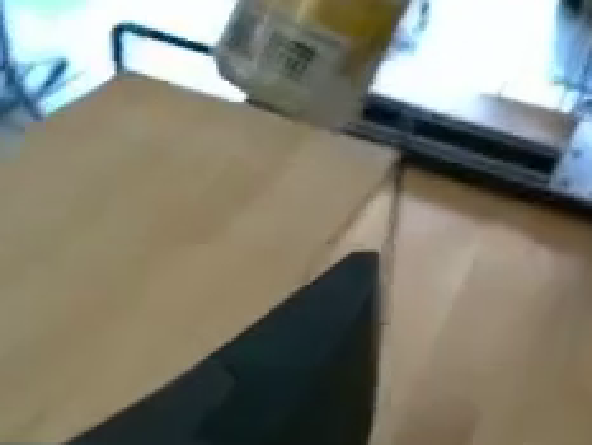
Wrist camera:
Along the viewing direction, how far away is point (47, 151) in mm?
Approximately 481 mm
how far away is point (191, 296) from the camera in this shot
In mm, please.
Approximately 394 mm
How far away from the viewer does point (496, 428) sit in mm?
Approximately 515 mm
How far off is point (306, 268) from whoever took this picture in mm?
Approximately 412 mm
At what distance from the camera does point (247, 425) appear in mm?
Approximately 66 mm
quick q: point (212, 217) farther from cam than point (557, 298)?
No
